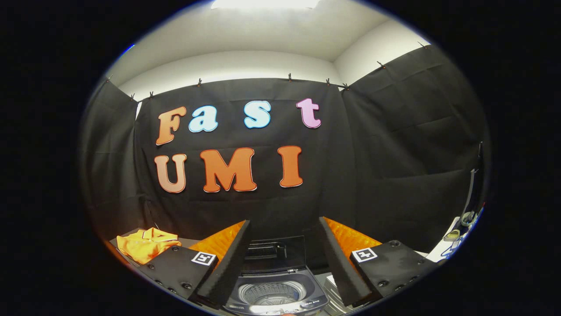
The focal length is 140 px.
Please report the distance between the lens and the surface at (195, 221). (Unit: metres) Around 0.787 meters.
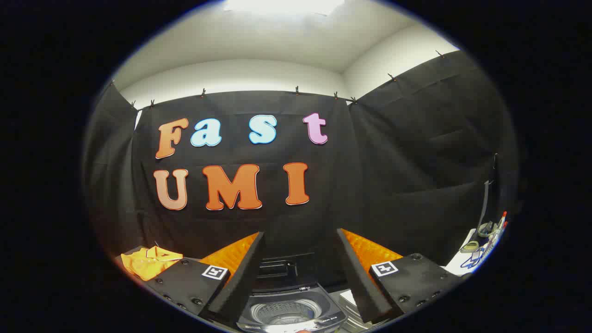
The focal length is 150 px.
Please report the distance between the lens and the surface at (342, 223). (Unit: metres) Around 1.050 meters.
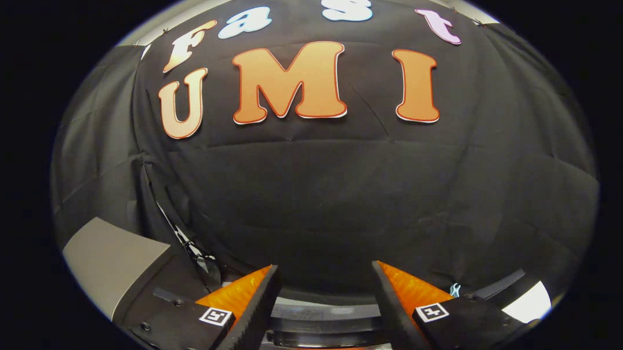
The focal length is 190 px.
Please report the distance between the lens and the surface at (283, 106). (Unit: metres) Around 0.544 meters.
